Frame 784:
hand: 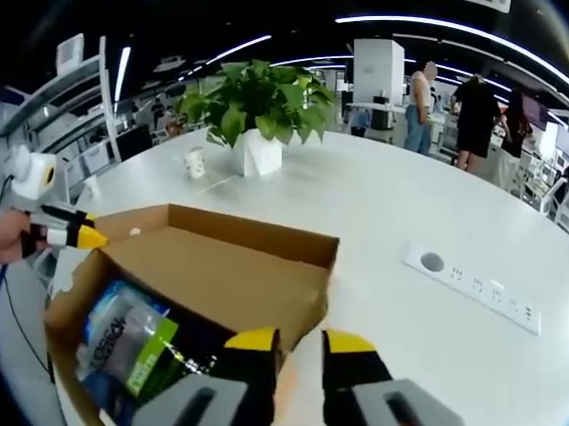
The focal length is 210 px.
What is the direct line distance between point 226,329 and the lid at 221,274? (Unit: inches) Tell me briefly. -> Around 3.4 in.
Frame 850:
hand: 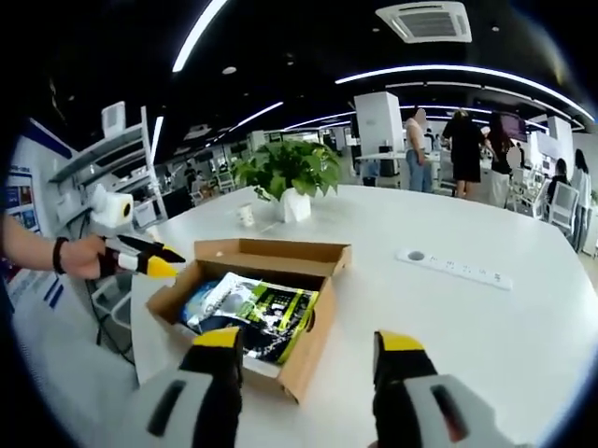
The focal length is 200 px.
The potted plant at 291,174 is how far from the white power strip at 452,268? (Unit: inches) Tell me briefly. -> Somewhere around 20.7 in.
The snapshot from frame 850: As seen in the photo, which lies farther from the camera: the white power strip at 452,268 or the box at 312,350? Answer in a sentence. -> It's the white power strip.
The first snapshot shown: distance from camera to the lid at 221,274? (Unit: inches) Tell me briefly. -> Depth: 8.0 in.
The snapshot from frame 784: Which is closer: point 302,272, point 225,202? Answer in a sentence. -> Pretty sure it's point 302,272.
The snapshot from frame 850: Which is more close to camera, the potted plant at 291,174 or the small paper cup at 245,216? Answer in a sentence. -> The potted plant is the nearer one.
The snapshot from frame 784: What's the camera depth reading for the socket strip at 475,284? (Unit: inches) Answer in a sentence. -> It's about 8.0 in away.
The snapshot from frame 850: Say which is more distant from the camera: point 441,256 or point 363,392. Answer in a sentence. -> It would be point 441,256.
